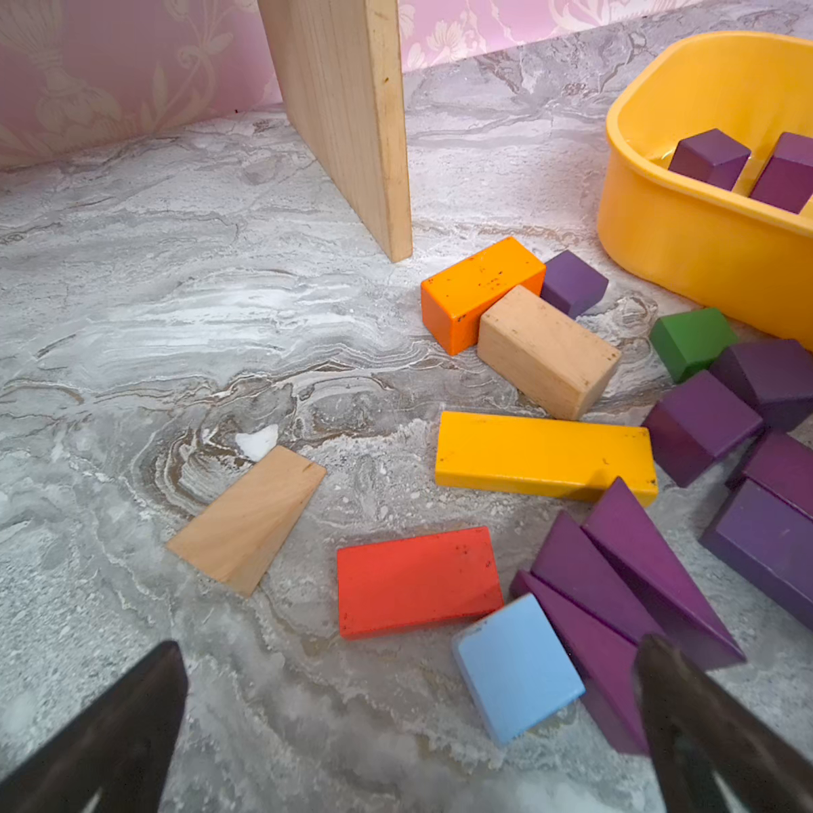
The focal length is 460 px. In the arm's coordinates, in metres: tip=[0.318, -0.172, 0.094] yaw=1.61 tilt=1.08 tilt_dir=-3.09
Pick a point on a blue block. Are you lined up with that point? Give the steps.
Blue block: pixel (517, 670)
Where the gripper would land if lowered straight down: (419, 691)
Error right in the picture ≈ 0.031 m
Error up in the picture ≈ 0.003 m
Picture right, in the arm's axes = (cos(yaw), sin(yaw)) = (cos(1.61), sin(1.61)) = (-0.039, 0.999)
Picture up, in the arm's axes = (-sin(yaw), cos(yaw)) = (-0.999, -0.039)
Move = error right × picture right + error up × picture up = 0.031 × (-0.039, 0.999) + 0.003 × (-0.999, -0.039) = (-0.004, 0.031) m
Target = tip + move = (0.318, -0.172) + (-0.004, 0.031) = (0.314, -0.141) m
Length of the move = √((-0.004)² + 0.031²) = 0.031 m
Lined up (within 0.02 m)? 0.031 ≥ 0.02, so no
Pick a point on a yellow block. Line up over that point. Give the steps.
Yellow block: pixel (499, 452)
Where the gripper would land if lowered straight down: (419, 691)
Error right in the picture ≈ 0.036 m
Error up in the picture ≈ 0.081 m
Picture right, in the arm's axes = (cos(yaw), sin(yaw)) = (cos(1.61), sin(1.61)) = (-0.039, 0.999)
Picture up, in the arm's axes = (-sin(yaw), cos(yaw)) = (-0.999, -0.039)
Move = error right × picture right + error up × picture up = 0.036 × (-0.039, 0.999) + 0.081 × (-0.999, -0.039) = (-0.082, 0.033) m
Target = tip + move = (0.318, -0.172) + (-0.082, 0.033) = (0.236, -0.139) m
Length of the move = √((-0.082)² + 0.033²) = 0.088 m
Already lined up (within 0.02 m)? 0.088 ≥ 0.02, so no
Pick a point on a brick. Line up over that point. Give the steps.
Brick: pixel (413, 582)
Where the gripper would land if lowered straight down: (419, 691)
Error right in the picture ≈ -0.002 m
Error up in the picture ≈ 0.031 m
Picture right, in the arm's axes = (cos(yaw), sin(yaw)) = (cos(1.61), sin(1.61)) = (-0.039, 0.999)
Picture up, in the arm's axes = (-sin(yaw), cos(yaw)) = (-0.999, -0.039)
Move = error right × picture right + error up × picture up = -0.002 × (-0.039, 0.999) + 0.031 × (-0.999, -0.039) = (-0.031, -0.003) m
Target = tip + move = (0.318, -0.172) + (-0.031, -0.003) = (0.287, -0.175) m
Length of the move = √((-0.031)² + (-0.003)²) = 0.031 m
Already lined up (within 0.02 m)? 0.031 ≥ 0.02, so no
